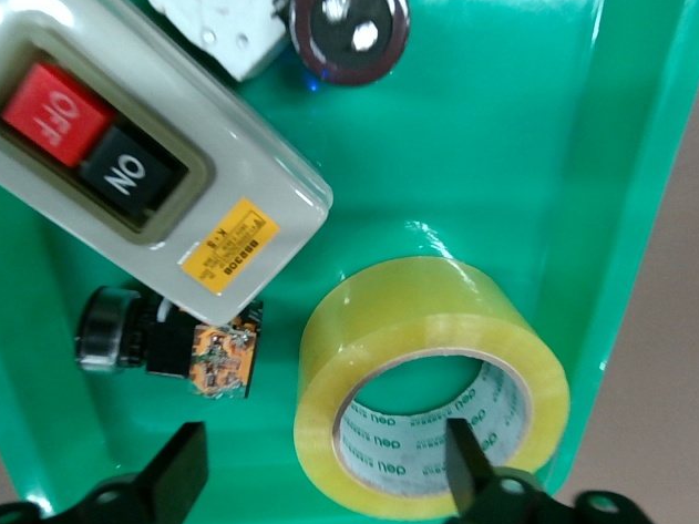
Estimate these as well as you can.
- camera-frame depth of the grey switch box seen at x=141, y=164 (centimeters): 11.2
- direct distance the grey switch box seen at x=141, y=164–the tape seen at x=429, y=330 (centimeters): 10.3
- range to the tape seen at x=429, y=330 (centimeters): 15.0
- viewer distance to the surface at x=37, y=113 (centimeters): 10.5
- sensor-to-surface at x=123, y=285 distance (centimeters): 17.9
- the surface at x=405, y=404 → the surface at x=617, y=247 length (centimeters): 12.5
